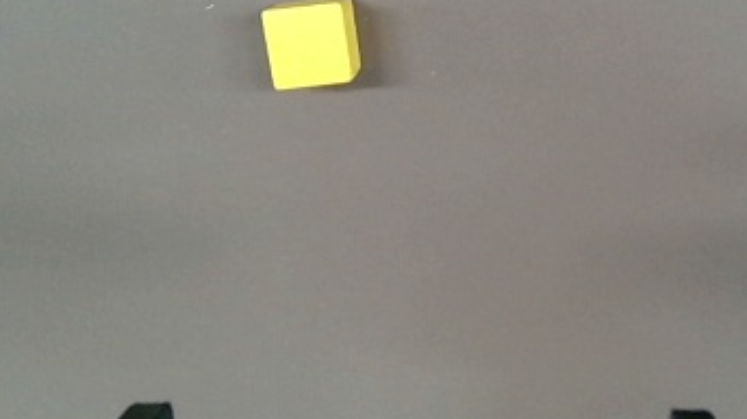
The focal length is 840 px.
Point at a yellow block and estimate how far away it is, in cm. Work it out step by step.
Location: (311, 46)
Opposite edges: (266, 51), (359, 39)
Apparent size = sqrt((359 - 266)**2 + (51 - 39)**2) = 94 px
True size ~ 5.7 cm
Depth = focal length * true size / apparent size = 840 * 5.7 / 94 = 50.9 cm
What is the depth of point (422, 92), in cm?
56.8
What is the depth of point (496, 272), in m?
0.598
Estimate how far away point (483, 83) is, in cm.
56.6
